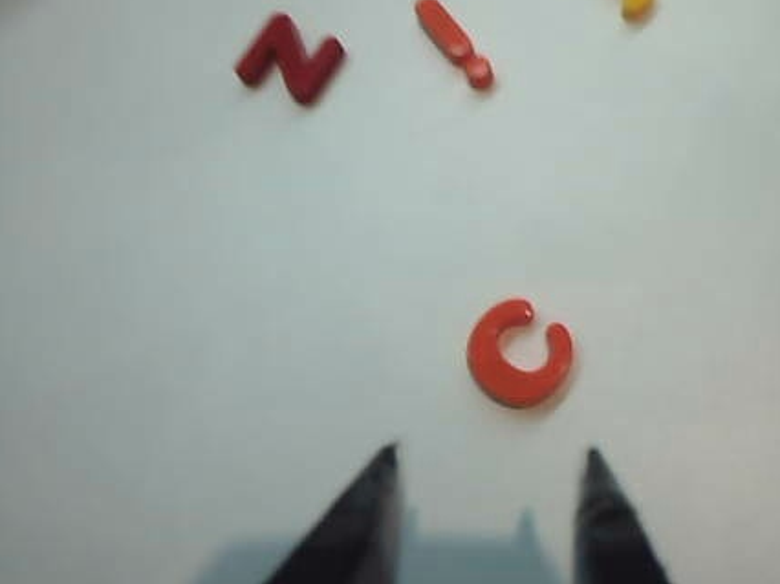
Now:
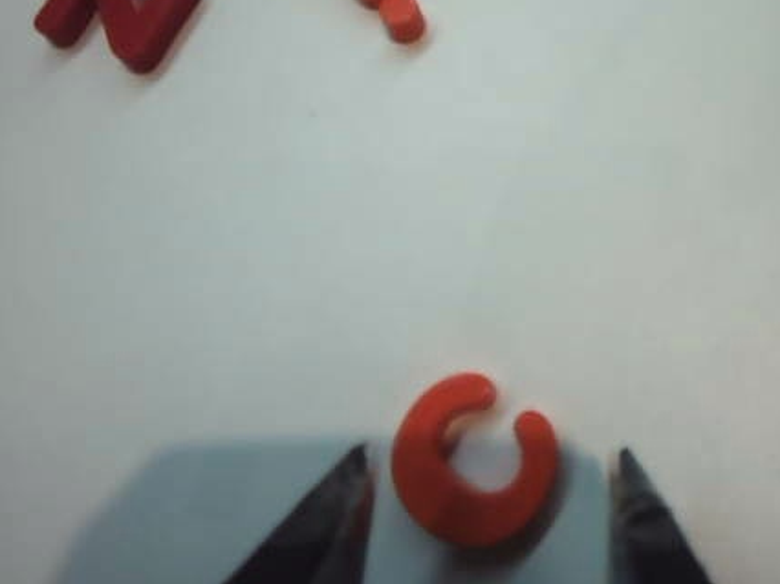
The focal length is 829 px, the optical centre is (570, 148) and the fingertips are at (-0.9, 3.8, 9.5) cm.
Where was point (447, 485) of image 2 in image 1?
[501, 365]
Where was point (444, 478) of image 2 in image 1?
[499, 361]
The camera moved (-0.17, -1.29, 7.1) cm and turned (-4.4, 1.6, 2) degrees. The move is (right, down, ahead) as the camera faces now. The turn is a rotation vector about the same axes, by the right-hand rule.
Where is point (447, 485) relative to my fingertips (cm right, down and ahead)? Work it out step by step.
Match in image 1: (501, 365)
Lens distortion: small
Corrected for the turn = (501, 365) rotated by (4.4, -1.6, -2) degrees = (485, 301)
Parallax in y = 301 - 485 = -184 px
Pixels from centre = 301 - 148 = 153 px
Depth = (focal length * move down - pixels from centre * move ahead) / parallax = (829 * (-1.29) - 153 * 7.1) / (-184) = (-1069.41 - 1086.3) / (-184) = -2155.71 / (-184) = 11.7 cm
Right of the camera = (x - centre x) * depth / focal length = (447 - 570) * 11.7 / 829 = -1.7 cm
Down from the camera = (y - centre y) * depth / focal length = (485 - 148) * 11.7 / 829 = 4.8 cm
From the fingertips = (right, down, depth) - fingertips = (-1.7, 4.8, 11.7) - (-0.9, 3.8, 9.5) = (-0.8, 1.0, 2.2) cm
Between the fingers? no
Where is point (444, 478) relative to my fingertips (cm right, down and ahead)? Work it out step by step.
Match in image 1: (499, 361)
Lens distortion: small
Corrected for the turn = (499, 361) rotated by (4.4, -1.6, -2) degrees = (483, 297)
Parallax in y = 297 - 478 = -181 px
Pixels from centre = 297 - 148 = 149 px
Depth = (focal length * move down - pixels from centre * move ahead) / parallax = (829 * (-1.29) - 149 * 7.1) / (-181) = (-1069.41 - 1057.9) / (-181) = -2127.31 / (-181) = 11.8 cm
Right of the camera = (x - centre x) * depth / focal length = (444 - 570) * 11.8 / 829 = -1.8 cm
Down from the camera = (y - centre y) * depth / focal length = (478 - 148) * 11.8 / 829 = 4.7 cm
From the fingertips = (right, down, depth) - fingertips = (-1.8, 4.7, 11.8) - (-0.9, 3.8, 9.5) = (-0.9, 0.9, 2.3) cm
Between the fingers? no
